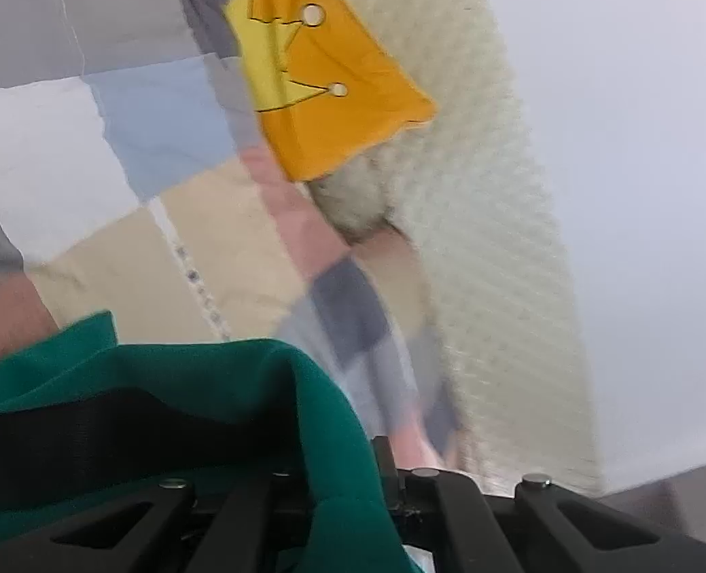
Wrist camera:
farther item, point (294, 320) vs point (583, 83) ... Point (583, 83)
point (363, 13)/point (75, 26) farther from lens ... Point (363, 13)
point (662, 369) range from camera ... 133.1 cm
